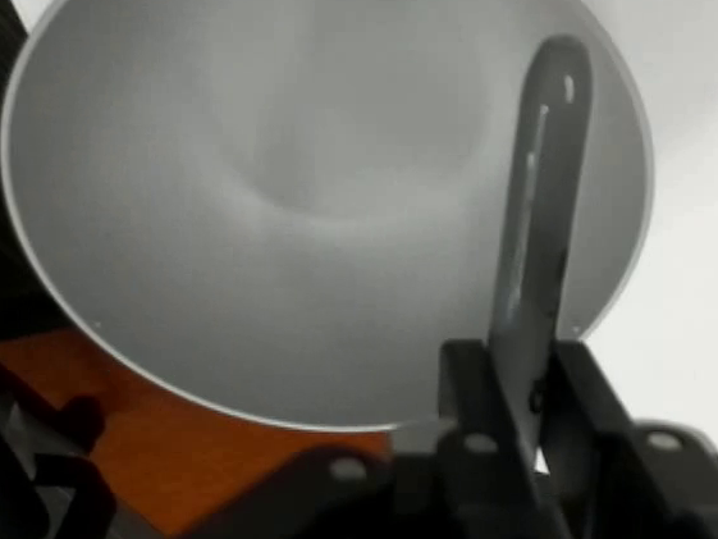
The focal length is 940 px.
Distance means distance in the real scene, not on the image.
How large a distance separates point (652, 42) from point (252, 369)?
15.8cm

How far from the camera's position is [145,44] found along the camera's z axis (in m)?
0.27

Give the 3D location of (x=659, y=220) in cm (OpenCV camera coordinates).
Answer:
(10.3, -1.7, 32.6)

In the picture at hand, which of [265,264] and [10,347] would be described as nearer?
[265,264]

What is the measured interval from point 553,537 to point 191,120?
0.721 ft

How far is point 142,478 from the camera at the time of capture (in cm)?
158.4

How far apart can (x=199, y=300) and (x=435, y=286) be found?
0.256 feet

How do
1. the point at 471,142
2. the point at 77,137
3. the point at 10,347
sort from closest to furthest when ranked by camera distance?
the point at 77,137
the point at 471,142
the point at 10,347

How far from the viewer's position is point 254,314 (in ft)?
1.01

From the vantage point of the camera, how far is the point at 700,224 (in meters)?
0.33

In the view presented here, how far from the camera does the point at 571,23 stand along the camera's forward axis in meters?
0.24

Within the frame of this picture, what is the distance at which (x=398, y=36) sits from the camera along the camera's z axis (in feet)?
0.91

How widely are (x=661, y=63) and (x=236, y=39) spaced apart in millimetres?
128

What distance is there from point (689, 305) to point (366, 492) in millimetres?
265

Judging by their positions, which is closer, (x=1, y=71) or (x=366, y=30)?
(x=366, y=30)

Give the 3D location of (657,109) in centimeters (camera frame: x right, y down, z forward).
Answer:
(9.4, -5.0, 29.9)

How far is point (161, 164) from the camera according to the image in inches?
11.49

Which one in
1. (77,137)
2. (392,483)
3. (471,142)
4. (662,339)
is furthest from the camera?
(662,339)

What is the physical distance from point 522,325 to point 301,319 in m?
0.16

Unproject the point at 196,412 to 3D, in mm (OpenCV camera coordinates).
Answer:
(-257, 227, 1470)

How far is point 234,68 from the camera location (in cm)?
28.6

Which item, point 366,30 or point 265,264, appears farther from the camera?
point 265,264

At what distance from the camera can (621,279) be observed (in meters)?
0.25
